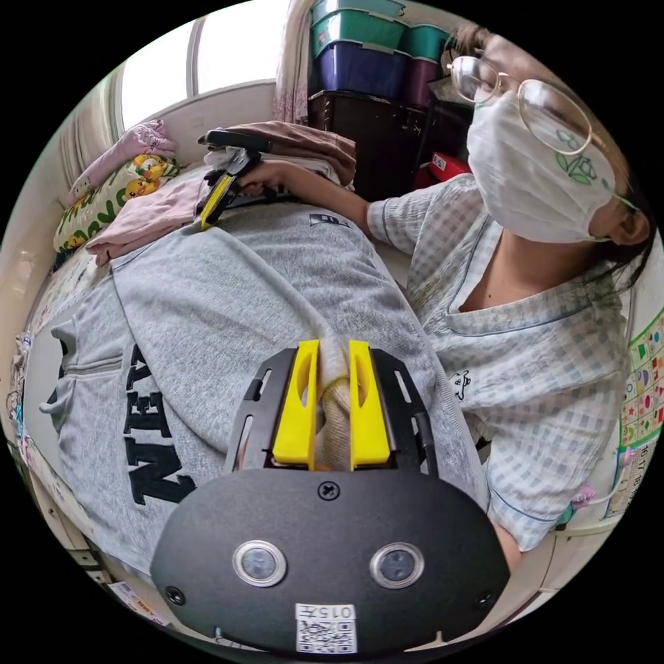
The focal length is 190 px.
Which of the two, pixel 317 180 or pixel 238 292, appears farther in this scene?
pixel 317 180

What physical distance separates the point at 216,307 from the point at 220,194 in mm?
319

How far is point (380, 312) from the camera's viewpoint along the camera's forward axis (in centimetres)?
26.9

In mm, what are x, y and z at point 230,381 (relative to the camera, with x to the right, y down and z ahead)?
(-129, 54, 219)

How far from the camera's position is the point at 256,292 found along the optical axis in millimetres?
288

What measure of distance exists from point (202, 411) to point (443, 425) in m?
0.300

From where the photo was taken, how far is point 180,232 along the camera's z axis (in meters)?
0.372

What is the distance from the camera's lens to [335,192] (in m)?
0.462

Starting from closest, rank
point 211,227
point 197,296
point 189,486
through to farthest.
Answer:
point 189,486, point 197,296, point 211,227

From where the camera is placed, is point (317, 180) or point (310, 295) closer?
point (310, 295)

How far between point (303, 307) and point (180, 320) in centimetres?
20.5

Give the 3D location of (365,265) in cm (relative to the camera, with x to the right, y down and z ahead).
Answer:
(5.4, -12.5, 31.6)

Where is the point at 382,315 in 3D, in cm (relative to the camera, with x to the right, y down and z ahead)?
(6.8, -3.2, 26.5)

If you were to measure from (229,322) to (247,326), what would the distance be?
3.0 centimetres

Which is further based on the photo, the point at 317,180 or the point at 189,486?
the point at 317,180

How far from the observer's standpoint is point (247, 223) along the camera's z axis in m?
0.400

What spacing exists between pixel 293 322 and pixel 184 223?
54.9cm

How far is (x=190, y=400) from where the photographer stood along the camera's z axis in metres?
0.196

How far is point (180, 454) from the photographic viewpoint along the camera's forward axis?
6.78 inches

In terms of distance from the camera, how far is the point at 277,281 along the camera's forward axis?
0.282 metres

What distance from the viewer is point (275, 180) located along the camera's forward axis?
402 millimetres

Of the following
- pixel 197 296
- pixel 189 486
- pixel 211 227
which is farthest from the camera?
pixel 211 227

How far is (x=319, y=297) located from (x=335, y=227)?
20.5cm
